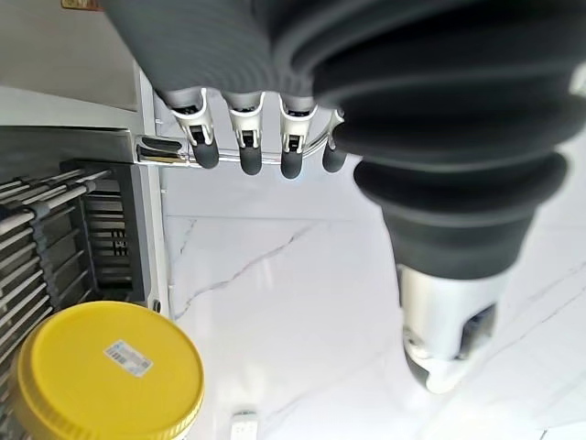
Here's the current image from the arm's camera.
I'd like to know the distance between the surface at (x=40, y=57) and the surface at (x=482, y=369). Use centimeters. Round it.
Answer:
roughly 114 cm
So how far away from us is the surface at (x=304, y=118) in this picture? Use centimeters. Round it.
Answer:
roughly 14 cm
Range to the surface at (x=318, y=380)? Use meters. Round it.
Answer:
roughly 0.76 m
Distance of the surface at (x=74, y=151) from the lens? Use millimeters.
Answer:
roughly 323 mm
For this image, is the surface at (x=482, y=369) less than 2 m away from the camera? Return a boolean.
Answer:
true
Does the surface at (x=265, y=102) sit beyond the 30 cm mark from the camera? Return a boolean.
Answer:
true
